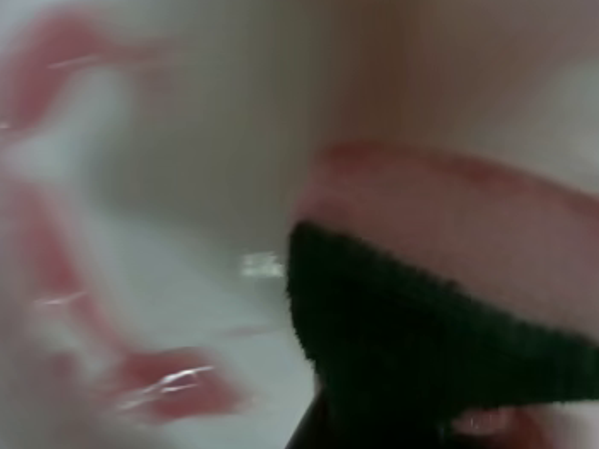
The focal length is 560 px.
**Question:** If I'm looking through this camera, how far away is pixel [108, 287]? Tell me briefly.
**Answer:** 0.103 metres from the camera.

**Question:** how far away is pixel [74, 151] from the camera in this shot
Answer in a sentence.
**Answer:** I'd say 0.091 metres.

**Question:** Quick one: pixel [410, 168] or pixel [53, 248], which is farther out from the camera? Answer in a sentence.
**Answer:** It would be pixel [53, 248].

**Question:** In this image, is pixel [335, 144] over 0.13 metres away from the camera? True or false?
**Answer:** false

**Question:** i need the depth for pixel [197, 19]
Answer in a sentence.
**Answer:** The camera is 0.077 metres from pixel [197, 19].

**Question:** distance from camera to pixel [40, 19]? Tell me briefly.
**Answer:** Depth: 0.081 metres.

